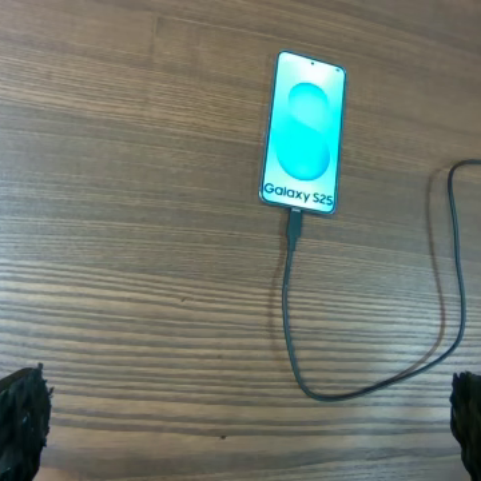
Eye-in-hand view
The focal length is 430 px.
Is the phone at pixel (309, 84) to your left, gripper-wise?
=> No
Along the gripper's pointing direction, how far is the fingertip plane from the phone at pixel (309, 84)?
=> 0.351 m.
